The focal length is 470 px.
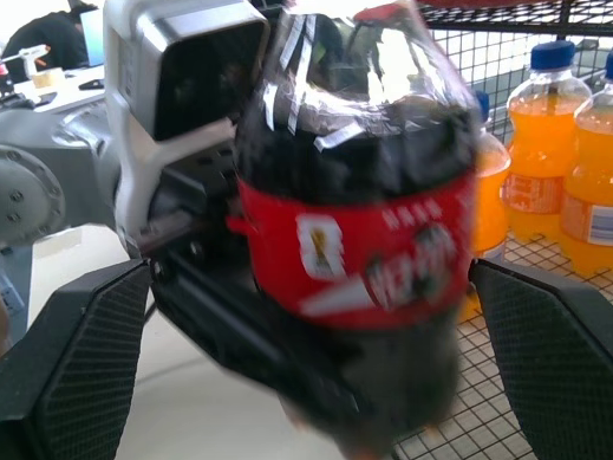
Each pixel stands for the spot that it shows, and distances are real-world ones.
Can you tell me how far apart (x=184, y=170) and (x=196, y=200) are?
0.015 m

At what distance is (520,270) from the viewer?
89 millimetres

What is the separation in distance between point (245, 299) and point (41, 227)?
0.495ft

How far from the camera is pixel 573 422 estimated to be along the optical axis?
7.1 cm

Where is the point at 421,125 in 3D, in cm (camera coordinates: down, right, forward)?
(-2.1, 2.3, 9.7)

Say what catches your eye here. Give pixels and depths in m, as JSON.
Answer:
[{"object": "bottle", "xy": [354, 245], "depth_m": 0.100}]

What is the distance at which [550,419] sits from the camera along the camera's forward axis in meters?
0.076

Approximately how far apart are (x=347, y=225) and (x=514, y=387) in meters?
0.044

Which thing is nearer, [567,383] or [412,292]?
[567,383]

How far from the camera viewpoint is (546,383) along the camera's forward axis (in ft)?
0.256

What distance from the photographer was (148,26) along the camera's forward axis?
0.126 m

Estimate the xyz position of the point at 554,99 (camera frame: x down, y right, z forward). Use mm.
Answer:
(-97, 184, 363)

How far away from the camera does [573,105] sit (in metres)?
0.358

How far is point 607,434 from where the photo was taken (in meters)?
0.065

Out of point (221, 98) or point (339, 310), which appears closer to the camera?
point (339, 310)

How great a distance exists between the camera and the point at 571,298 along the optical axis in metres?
0.075

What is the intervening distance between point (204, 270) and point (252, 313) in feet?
0.088

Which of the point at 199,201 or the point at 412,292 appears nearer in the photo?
the point at 412,292
